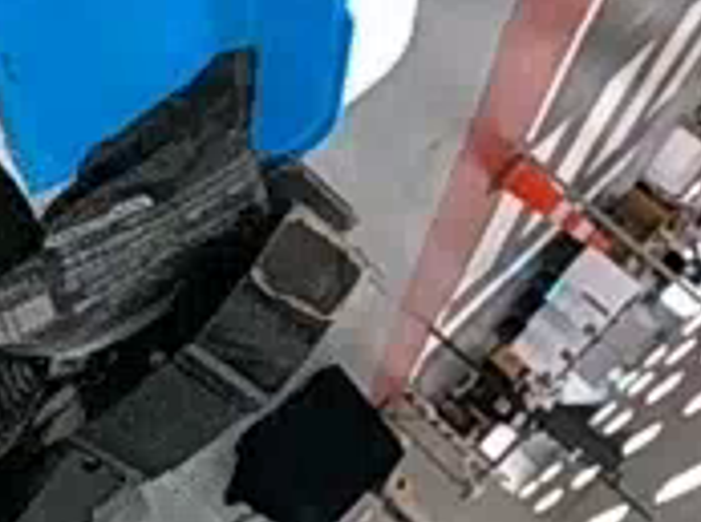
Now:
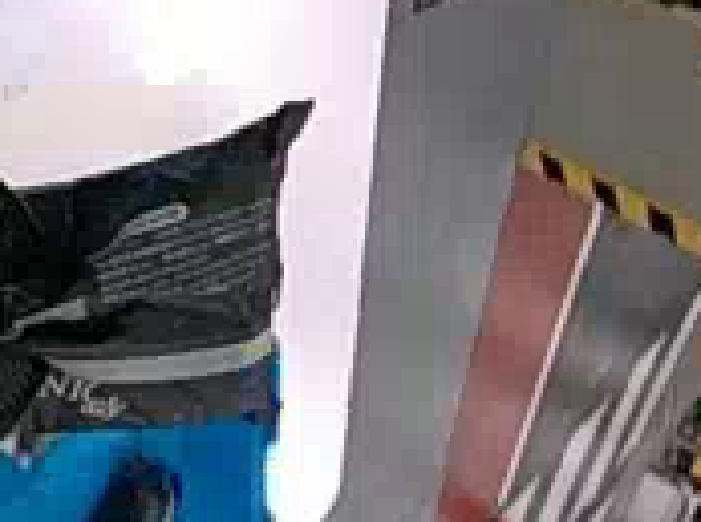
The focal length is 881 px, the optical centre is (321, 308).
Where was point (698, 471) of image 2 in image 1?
out of view
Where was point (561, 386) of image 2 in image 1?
[604, 27]
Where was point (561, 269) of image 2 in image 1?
out of view
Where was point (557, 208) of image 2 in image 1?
out of view
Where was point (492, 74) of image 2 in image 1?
out of view
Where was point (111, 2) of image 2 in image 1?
out of view
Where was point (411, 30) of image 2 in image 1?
out of view
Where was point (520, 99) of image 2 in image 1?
out of view
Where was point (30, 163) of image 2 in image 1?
out of view
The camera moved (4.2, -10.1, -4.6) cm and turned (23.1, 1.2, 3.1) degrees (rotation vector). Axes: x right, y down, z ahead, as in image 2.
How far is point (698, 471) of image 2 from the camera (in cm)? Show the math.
Match in image 1: out of view, so can't triangulate
Estimated depth ≈ 909.7 cm
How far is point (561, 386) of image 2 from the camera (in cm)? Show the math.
Match in image 1: (604, 27)
Lens distortion: small
With the camera's turn undone = (604, 27) rotated by (-23.1, -1.2, -3.1) degrees = (566, 378)
Shift in y = 378 - 386 = -8 px, too small to triangulate
Estimated depth ≈ 473.8 cm
